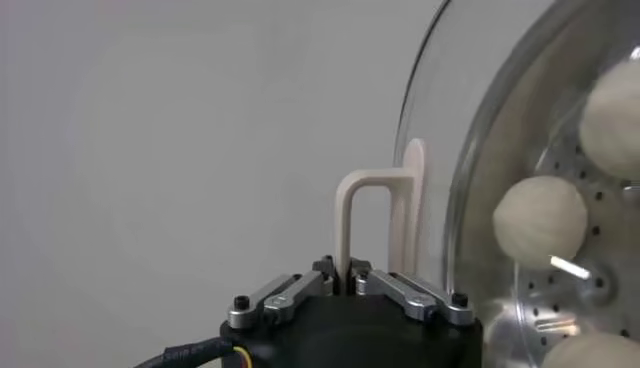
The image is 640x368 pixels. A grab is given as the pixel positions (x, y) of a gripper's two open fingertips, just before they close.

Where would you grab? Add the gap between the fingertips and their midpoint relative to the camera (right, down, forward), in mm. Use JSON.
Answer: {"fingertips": [[531, 172], [547, 275]], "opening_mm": 89, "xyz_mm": [182, 26, 271]}

